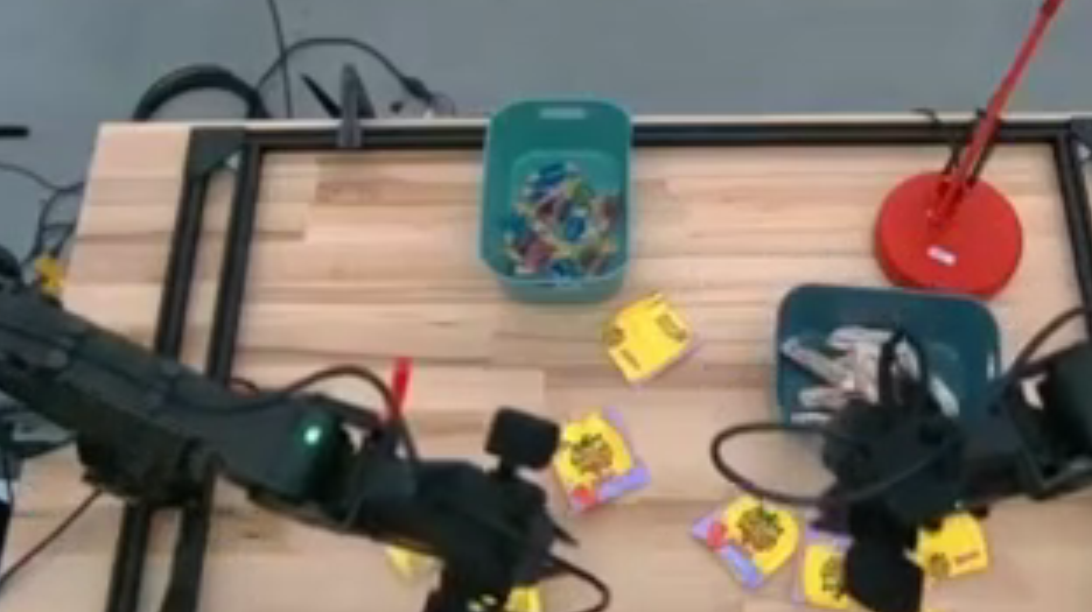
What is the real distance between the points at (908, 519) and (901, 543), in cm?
1.8
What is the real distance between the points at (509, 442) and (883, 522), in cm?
27.9
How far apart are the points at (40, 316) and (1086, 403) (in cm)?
62.8
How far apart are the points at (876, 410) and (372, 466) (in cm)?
34.2
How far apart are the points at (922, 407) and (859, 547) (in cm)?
13.3
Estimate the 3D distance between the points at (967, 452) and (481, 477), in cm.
30.2
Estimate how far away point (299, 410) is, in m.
0.719
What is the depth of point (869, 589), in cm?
73.7
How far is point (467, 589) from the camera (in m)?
0.826
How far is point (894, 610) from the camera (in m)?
0.747
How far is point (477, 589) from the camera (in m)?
0.818
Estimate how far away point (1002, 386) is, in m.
0.700
